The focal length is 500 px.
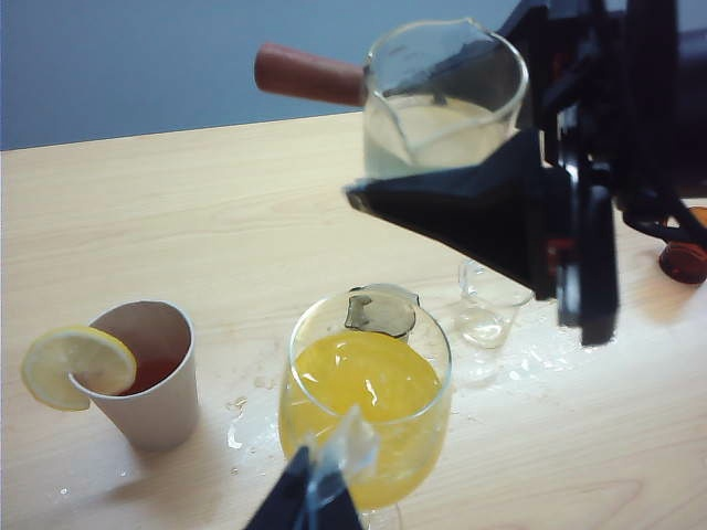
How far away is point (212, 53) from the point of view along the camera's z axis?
0.77m

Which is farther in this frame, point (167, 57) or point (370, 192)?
point (167, 57)

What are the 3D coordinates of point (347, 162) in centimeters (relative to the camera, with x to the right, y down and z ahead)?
(-2.0, -13.4, 64.7)

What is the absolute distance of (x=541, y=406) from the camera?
41.4cm

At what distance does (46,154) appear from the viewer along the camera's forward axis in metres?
0.61

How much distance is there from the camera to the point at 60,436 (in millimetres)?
369

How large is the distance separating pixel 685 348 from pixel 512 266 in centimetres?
38.2

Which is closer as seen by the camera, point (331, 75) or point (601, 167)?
point (601, 167)

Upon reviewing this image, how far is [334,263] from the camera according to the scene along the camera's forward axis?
1.693ft

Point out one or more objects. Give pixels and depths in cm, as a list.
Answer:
- reddish-brown stub handle (306, 74): 20.1 cm

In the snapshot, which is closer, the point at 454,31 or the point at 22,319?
the point at 454,31

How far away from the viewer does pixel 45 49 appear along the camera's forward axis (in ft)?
2.29

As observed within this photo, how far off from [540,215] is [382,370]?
0.329ft

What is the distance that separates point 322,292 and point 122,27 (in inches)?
20.48

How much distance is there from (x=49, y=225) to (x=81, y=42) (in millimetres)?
334

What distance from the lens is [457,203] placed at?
17.5 centimetres

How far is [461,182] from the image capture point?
174 mm

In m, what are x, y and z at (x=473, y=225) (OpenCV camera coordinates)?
(0.040, -0.015, 0.180)
